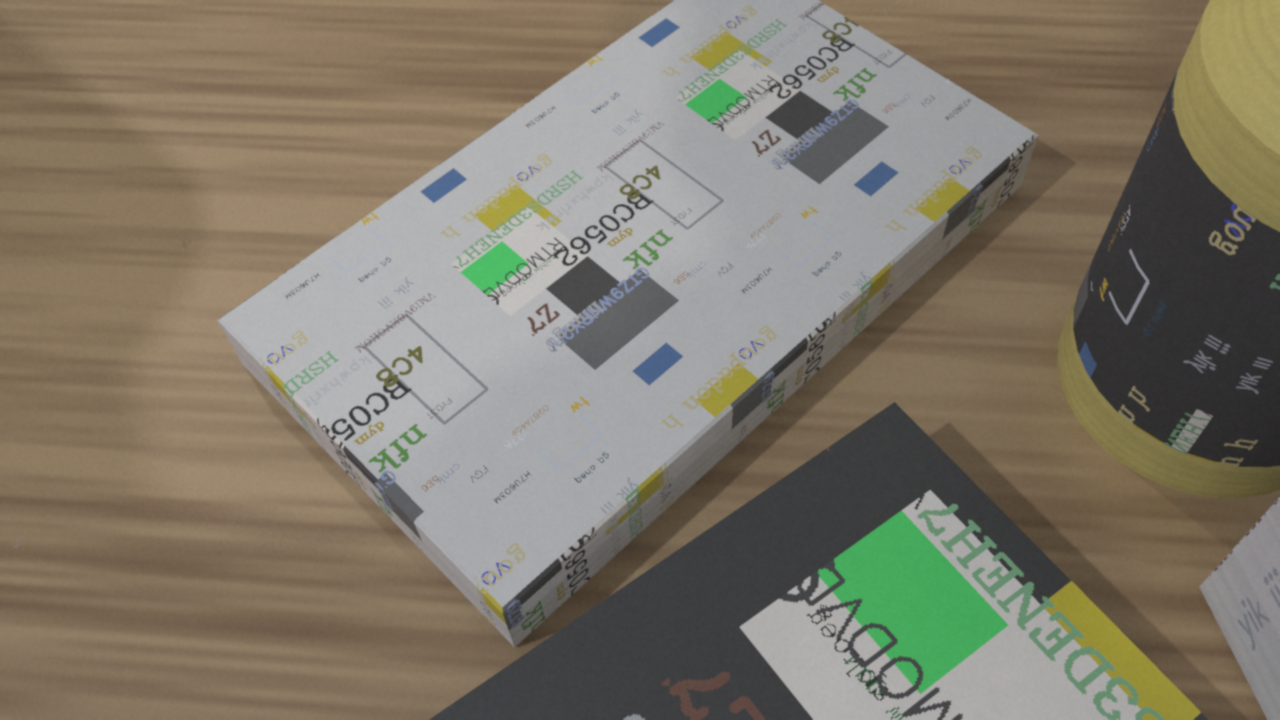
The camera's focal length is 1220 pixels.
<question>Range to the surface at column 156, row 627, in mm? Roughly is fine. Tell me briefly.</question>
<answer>269 mm.</answer>
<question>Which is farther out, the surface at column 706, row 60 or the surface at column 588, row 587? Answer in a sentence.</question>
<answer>The surface at column 706, row 60, it's more distant.</answer>
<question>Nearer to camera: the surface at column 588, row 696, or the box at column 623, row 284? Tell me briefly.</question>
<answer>The surface at column 588, row 696, it seems.</answer>
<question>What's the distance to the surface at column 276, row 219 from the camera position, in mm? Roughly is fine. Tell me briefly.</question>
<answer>Looks like 332 mm.</answer>
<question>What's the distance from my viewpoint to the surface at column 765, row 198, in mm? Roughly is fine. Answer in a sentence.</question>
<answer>I'd estimate 302 mm.</answer>
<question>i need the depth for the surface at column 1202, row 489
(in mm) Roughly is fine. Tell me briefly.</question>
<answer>Estimated at 275 mm.</answer>
